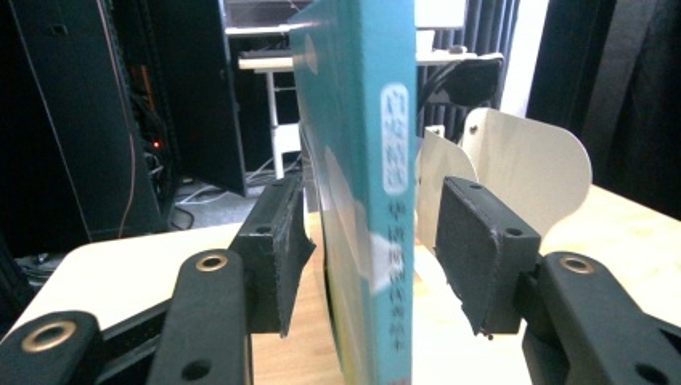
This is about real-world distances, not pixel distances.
> I'd like to know the distance between pixel (489, 68) and pixel (501, 97). Reply in plain English.
The distance is about 157 centimetres.
> I'd like to know the distance between pixel (225, 82) and pixel (280, 18). Reply in plain English.
The distance is about 43 centimetres.
> I'd like to know the distance between pixel (534, 21) and pixel (122, 273). Reply in plain English.
The distance is about 265 centimetres.
> Report the depth value at pixel (501, 97). Reply in plain English.
Its depth is about 241 centimetres.
> Does pixel (280, 18) appear closer to the camera than pixel (534, 21) in this picture? Reply YES or NO.
YES
> Quick sanity check: pixel (122, 273) more than 31 centimetres out from the camera? Reply YES or NO.
YES
> Pixel (489, 68) or pixel (225, 82): which one is farther away from the camera? Reply in plain English.
Pixel (225, 82) is further away.
> Camera distance of pixel (455, 149)? Reply in plain English.
Close to 32 centimetres.
